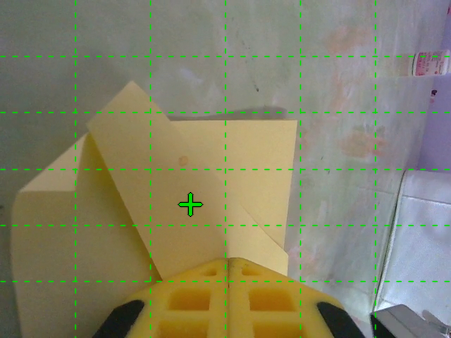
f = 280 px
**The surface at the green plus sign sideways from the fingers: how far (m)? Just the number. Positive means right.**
-0.011

